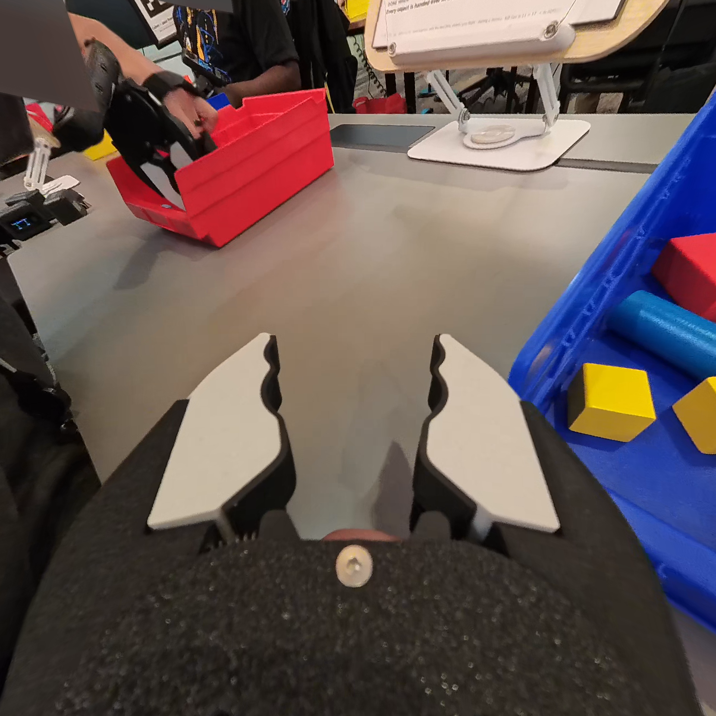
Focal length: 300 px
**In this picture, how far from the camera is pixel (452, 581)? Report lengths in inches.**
about 1.9in

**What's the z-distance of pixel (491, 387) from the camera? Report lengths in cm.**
about 9.5cm

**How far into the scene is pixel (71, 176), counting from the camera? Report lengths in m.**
about 1.024m

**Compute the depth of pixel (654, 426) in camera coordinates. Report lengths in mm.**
about 174mm

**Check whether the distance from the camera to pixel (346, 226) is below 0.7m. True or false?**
true

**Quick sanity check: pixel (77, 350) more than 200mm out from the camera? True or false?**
true

